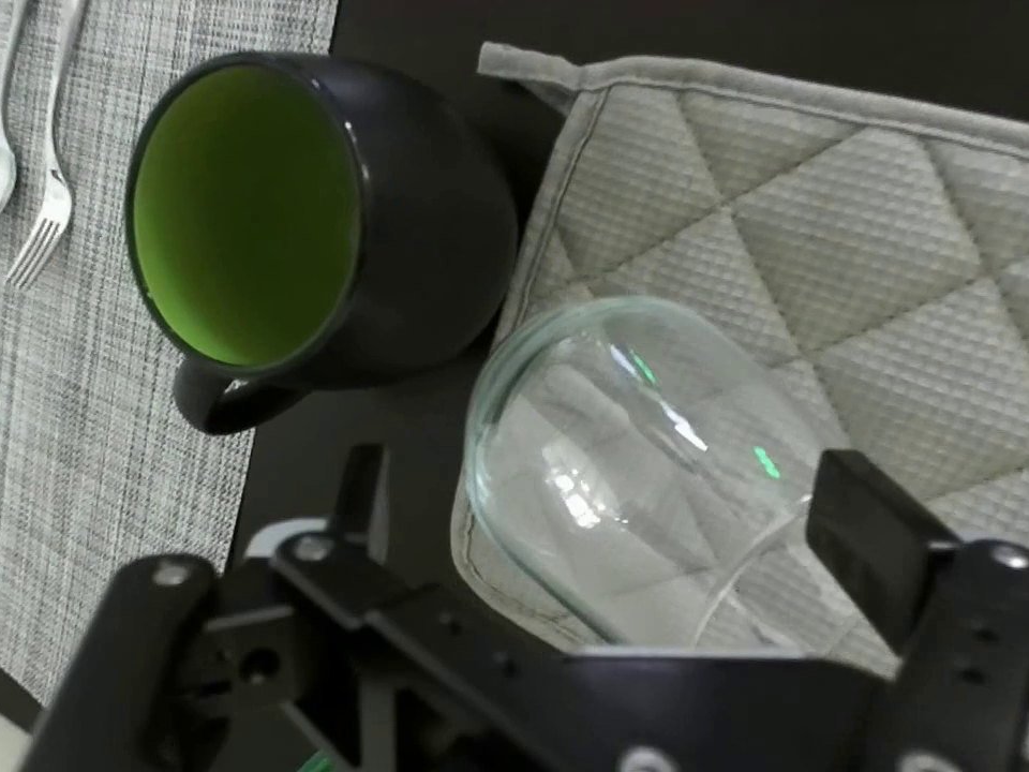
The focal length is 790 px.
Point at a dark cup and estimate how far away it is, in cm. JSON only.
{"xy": [428, 224], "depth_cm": 21.4}
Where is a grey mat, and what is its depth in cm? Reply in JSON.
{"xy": [880, 237], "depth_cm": 23.2}
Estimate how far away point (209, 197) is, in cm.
24.5
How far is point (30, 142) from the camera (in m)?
0.414
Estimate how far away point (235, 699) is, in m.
0.116
